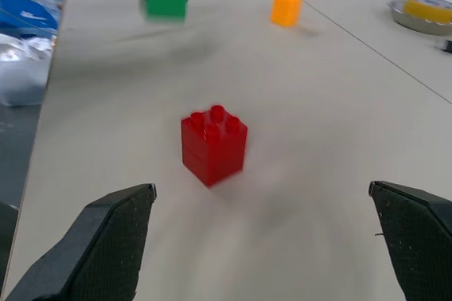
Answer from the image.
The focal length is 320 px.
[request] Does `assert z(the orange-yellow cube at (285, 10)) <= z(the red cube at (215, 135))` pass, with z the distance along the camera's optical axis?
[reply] no
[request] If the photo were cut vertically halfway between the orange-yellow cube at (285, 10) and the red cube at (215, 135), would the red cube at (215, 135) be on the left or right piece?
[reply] left
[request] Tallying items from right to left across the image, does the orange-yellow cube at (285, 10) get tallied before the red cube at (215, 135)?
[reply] yes
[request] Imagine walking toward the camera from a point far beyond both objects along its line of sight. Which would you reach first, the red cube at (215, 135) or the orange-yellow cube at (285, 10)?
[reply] the orange-yellow cube
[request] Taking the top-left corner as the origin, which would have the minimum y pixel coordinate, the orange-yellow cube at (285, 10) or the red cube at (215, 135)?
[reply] the orange-yellow cube
